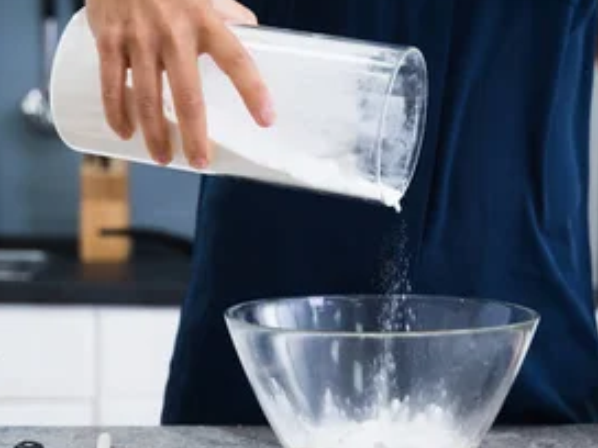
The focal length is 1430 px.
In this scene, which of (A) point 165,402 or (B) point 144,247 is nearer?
(A) point 165,402

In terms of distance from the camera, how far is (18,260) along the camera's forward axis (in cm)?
258

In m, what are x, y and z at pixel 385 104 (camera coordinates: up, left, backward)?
(0.08, -0.06, -0.95)

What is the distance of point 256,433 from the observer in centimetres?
115

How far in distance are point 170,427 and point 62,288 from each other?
1.00 meters

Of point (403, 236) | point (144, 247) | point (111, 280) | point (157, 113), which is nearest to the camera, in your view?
point (157, 113)

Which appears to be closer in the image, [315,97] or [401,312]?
[315,97]

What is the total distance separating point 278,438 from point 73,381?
1118 mm

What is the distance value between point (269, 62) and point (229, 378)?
1.50 feet

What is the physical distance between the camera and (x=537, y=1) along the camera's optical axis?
1307 mm

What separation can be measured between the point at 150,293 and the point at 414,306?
42.4 inches

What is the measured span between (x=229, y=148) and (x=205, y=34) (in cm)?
9

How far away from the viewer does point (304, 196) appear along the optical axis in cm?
129

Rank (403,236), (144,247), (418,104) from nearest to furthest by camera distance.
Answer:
(418,104)
(403,236)
(144,247)

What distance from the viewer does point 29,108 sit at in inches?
106

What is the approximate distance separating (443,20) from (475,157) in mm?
126

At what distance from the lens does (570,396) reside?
131 cm

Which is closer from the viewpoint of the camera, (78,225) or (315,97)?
(315,97)

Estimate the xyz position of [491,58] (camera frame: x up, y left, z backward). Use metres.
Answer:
(0.15, -0.18, -1.30)

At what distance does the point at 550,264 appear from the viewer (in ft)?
4.30

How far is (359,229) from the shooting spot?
129 cm

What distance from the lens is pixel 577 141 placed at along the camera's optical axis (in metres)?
1.37

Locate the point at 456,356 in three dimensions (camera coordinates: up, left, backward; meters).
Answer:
(-0.09, -0.10, -0.93)
